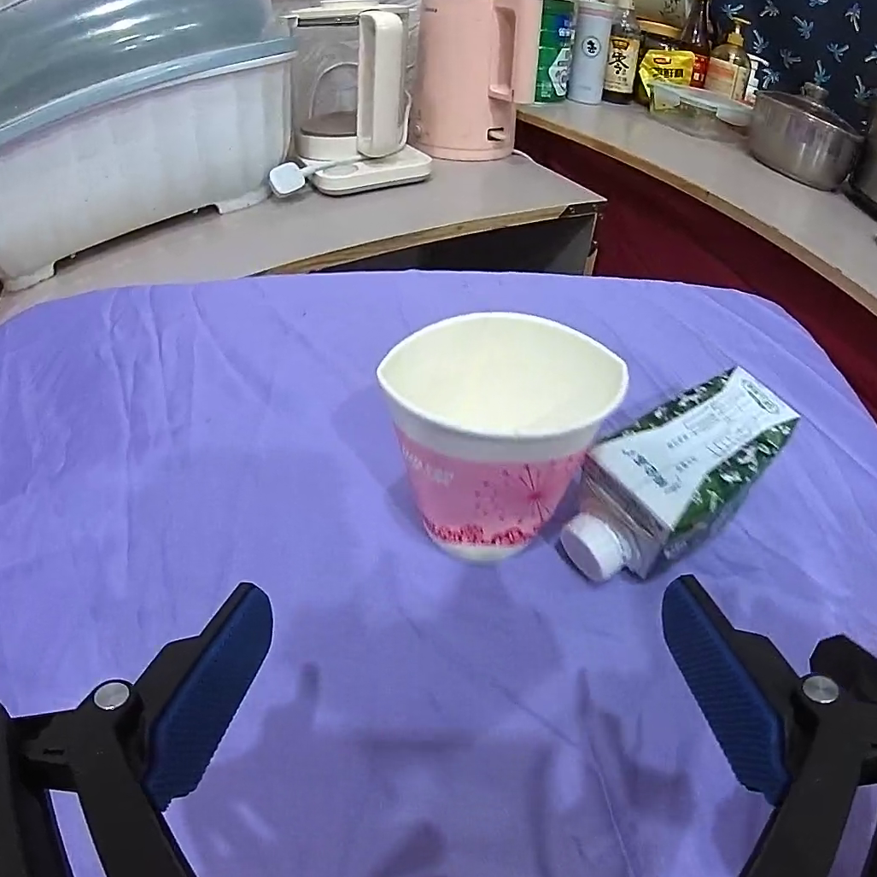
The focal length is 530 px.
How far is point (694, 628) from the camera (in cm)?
9.2
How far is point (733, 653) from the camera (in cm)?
7.8
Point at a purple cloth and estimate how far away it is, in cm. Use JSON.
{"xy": [468, 775], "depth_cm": 15.0}
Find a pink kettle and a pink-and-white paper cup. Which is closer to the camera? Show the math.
Pink kettle: at (477, 39), depth ≈ 50.9 cm
Pink-and-white paper cup: at (501, 401), depth ≈ 17.6 cm
Comparison: 17.6 < 50.9
Answer: pink-and-white paper cup
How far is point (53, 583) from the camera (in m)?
0.172
